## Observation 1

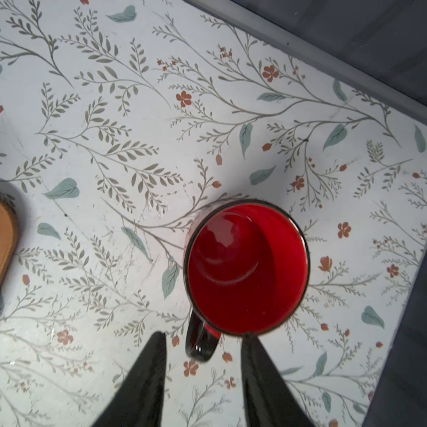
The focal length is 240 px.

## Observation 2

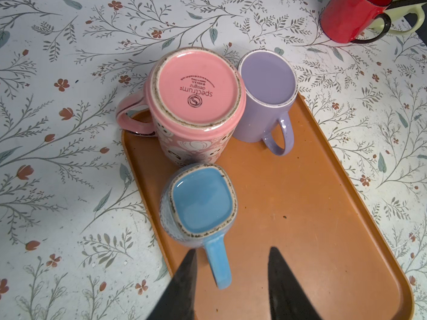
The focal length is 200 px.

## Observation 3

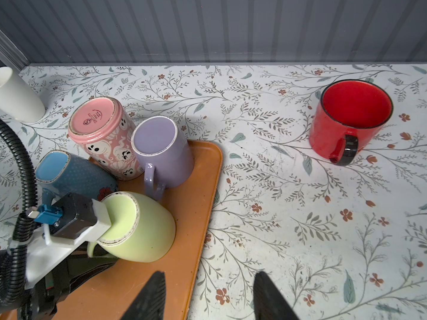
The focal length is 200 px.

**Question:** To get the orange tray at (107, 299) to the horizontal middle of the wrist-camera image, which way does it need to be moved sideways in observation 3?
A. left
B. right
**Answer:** B.

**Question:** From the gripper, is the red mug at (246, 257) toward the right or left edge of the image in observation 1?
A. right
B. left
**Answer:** A.

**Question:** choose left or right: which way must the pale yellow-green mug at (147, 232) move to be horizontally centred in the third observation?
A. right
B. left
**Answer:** A.

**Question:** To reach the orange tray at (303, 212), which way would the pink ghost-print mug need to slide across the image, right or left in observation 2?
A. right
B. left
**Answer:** A.

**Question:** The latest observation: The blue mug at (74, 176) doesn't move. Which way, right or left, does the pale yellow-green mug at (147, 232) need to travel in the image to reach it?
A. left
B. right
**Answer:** A.

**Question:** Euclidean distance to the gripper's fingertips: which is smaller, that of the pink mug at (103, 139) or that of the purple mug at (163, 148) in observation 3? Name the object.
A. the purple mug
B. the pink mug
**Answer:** A.

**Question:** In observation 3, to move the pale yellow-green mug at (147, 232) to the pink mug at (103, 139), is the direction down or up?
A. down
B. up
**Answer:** B.

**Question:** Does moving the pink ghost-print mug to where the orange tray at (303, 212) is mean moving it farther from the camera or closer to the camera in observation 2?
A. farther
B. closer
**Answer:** A.

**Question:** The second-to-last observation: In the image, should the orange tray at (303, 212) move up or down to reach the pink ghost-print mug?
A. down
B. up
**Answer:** B.

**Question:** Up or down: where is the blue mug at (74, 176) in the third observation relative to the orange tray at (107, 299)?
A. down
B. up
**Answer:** B.

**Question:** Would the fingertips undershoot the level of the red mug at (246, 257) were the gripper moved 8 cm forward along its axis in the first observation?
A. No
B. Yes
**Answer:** B.

